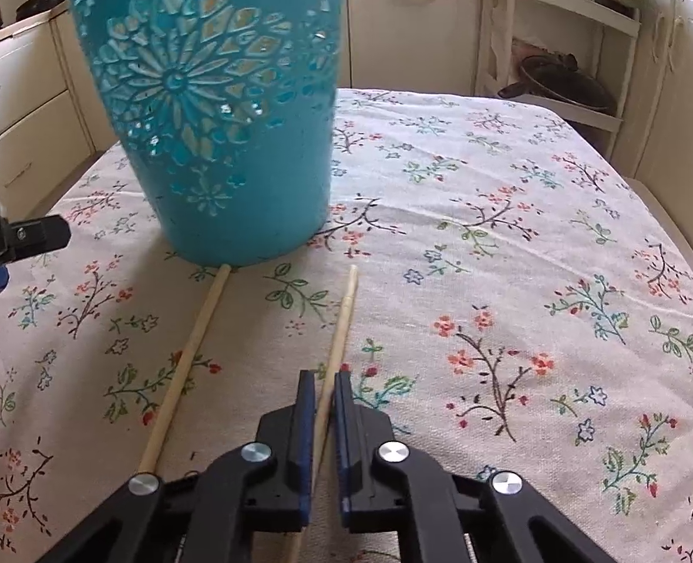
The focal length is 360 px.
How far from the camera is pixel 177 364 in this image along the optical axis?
13.6cm

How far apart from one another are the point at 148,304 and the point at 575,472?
7.84 inches

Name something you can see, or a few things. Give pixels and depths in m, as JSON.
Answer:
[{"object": "floral tablecloth", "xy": [532, 266], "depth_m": 0.174}, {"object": "teal basket", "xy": [215, 95], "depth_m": 0.111}]

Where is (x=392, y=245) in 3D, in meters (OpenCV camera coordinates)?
(0.024, -0.019, 0.186)

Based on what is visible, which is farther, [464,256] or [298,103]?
[464,256]

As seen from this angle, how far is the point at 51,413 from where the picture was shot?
11.3cm

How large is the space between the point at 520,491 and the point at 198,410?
11.2 cm

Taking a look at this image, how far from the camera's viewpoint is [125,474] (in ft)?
0.33

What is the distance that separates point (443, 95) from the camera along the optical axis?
361mm

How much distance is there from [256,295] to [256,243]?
0.085 ft

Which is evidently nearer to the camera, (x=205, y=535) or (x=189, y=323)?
(x=205, y=535)

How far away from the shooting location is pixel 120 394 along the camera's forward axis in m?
0.12

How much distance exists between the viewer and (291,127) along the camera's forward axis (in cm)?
13.7

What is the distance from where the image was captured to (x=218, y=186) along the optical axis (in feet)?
0.47

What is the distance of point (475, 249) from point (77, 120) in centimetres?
159.3

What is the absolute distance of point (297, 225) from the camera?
177 millimetres

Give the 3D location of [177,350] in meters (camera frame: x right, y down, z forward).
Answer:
(-0.072, 0.029, 0.141)

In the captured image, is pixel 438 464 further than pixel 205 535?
Yes
